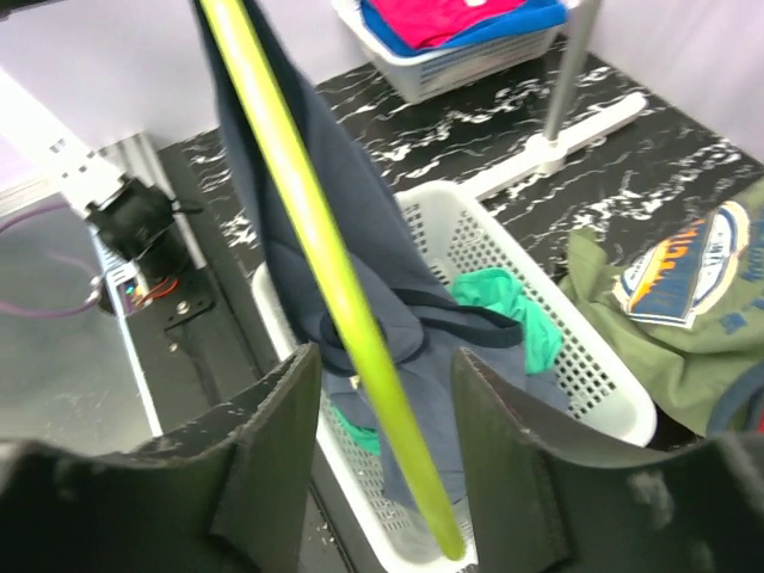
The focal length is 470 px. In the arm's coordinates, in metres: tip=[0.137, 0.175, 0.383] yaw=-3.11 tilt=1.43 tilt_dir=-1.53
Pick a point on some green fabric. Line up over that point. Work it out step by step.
Green fabric: pixel (492, 289)
Where the gripper would land: (413, 498)
Error right in the image ~ 0.093 m
Error up in the image ~ 0.207 m
Image right, in the arm's axes = (cos(yaw), sin(yaw)) = (cos(-3.11), sin(-3.11)) = (-1.000, -0.032)
Image up, in the arm's axes = (-sin(yaw), cos(yaw)) = (0.032, -1.000)
Move = error right * image right + error up * image up = 0.093 * (-1.000, -0.032) + 0.207 * (0.032, -1.000) = (-0.086, -0.210) m
New position = tip + move = (0.137, 0.175) + (-0.086, -0.210) = (0.051, -0.035) m
Distance to move = sqrt((-0.086)**2 + (-0.210)**2) = 0.227 m
Lined up to begin with (within 0.02 m)? 0.227 >= 0.02, so no
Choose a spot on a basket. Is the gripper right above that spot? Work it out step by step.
Basket: pixel (460, 239)
Where the gripper would land: (413, 498)
Error right in the image ~ 0.065 m
Error up in the image ~ 0.289 m
Image right, in the arm's axes = (cos(yaw), sin(yaw)) = (cos(-3.11), sin(-3.11)) = (-1.000, -0.032)
Image up, in the arm's axes = (-sin(yaw), cos(yaw)) = (0.032, -1.000)
Move = error right * image right + error up * image up = 0.065 * (-1.000, -0.032) + 0.289 * (0.032, -1.000) = (-0.056, -0.291) m
New position = tip + move = (0.137, 0.175) + (-0.056, -0.291) = (0.081, -0.116) m
Distance to move = sqrt((-0.056)**2 + (-0.291)**2) = 0.296 m
Lined up (within 0.02 m)? 0.296 >= 0.02, so no
